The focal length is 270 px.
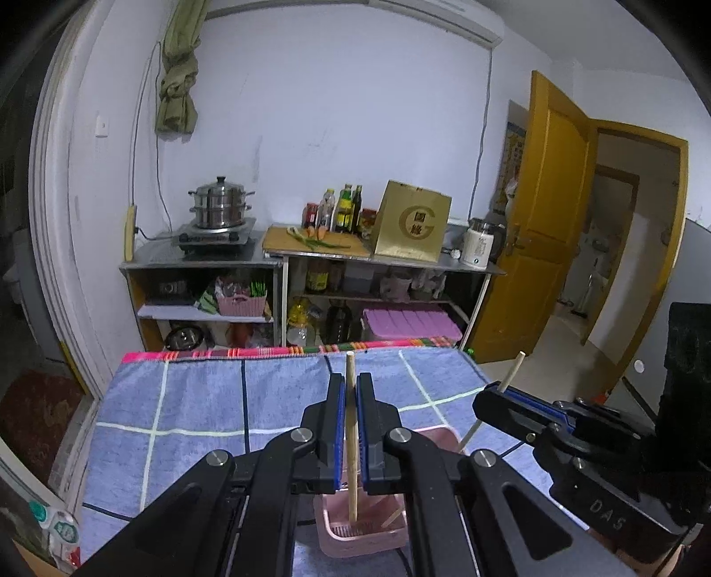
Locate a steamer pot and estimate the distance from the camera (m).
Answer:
(217, 207), 0.991 m

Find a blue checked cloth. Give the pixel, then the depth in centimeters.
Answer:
(199,400), 38.8 centimeters

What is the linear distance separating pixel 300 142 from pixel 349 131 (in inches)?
10.41

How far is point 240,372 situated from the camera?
0.46 m

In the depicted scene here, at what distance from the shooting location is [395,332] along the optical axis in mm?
1376

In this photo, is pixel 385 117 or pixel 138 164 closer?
pixel 138 164

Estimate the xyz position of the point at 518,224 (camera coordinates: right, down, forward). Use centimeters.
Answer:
(91.4, -47.2, 124.6)

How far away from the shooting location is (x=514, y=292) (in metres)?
1.47

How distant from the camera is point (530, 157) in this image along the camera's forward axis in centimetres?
104.8

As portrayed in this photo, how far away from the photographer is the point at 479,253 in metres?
1.20

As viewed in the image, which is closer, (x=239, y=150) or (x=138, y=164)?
(x=138, y=164)

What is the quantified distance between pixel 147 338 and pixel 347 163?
1.39 meters

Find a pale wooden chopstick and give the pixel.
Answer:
(349,365)

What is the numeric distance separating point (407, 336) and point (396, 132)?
111.5cm

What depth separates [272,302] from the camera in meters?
1.17

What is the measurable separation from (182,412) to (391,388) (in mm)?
374

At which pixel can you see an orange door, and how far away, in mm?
[546, 222], 1280 mm

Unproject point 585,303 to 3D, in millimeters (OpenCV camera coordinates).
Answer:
(3433, -108, 2932)

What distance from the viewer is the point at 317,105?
1114mm

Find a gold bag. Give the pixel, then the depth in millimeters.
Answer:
(411, 222), 1073 millimeters

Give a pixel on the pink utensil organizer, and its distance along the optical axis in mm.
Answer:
(337, 539), 172 mm

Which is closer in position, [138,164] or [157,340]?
[138,164]

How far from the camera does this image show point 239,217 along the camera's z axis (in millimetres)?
1094
